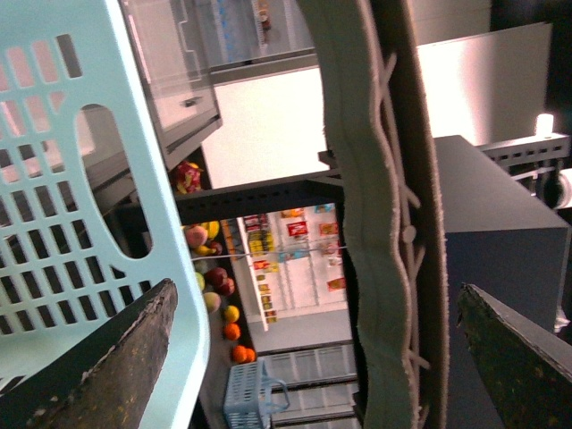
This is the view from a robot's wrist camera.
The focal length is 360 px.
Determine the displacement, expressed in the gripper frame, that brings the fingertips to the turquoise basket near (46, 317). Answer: Left by 206 mm, down by 148 mm, forward by 135 mm.
